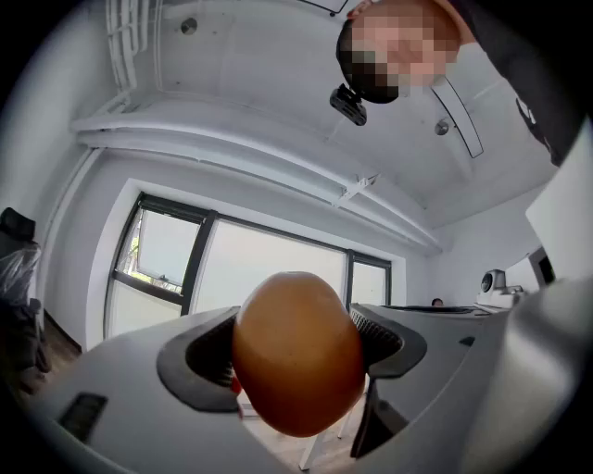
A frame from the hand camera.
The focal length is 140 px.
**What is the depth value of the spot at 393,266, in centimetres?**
197.9 centimetres

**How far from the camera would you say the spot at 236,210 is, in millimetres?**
1161 millimetres

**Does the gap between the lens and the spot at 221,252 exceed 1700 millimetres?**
no

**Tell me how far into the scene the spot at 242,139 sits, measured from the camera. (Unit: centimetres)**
70.8 centimetres

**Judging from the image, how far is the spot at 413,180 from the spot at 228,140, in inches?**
102.1 inches

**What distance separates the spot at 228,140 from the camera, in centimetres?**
71.2 centimetres

